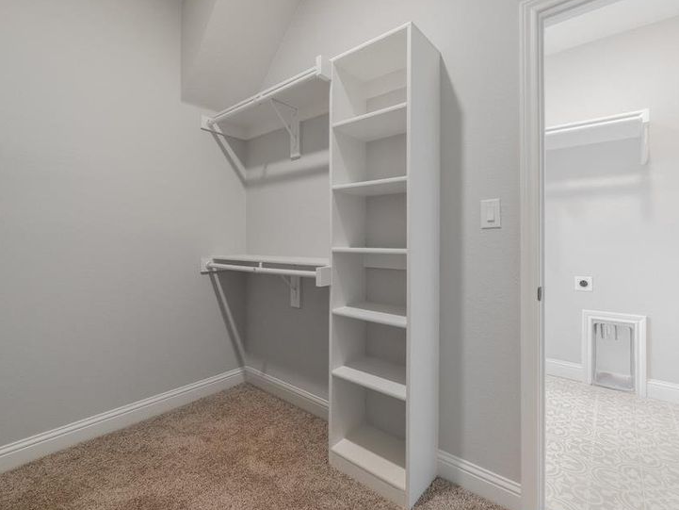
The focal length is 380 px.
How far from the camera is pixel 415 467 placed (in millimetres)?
1549

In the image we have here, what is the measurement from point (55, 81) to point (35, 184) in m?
0.53

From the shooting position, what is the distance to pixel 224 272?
2652mm

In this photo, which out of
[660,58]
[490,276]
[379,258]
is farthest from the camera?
[660,58]

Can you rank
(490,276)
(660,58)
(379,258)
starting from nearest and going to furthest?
(490,276) → (379,258) → (660,58)

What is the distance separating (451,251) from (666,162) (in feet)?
6.03

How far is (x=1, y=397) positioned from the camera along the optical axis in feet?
6.09

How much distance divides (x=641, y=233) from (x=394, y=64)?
2.06 meters

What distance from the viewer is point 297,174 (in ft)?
7.77

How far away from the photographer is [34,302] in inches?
76.0

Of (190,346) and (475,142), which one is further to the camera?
(190,346)

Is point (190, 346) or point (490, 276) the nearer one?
point (490, 276)

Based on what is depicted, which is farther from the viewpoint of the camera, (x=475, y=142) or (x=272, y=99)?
(x=272, y=99)

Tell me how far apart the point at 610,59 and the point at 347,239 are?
2.36 meters

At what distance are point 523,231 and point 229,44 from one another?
2.00m

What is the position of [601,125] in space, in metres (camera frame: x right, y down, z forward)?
(1.68, -0.83, 2.29)

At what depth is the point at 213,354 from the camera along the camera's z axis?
8.51ft

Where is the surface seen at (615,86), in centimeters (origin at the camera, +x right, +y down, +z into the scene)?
(193, -118, 247)

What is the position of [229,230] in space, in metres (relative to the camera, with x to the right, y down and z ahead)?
(-0.76, -0.17, 2.65)

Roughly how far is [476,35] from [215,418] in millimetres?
2411

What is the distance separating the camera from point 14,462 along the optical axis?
1.88 meters

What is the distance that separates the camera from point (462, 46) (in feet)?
5.23

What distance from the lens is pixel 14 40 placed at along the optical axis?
183 cm
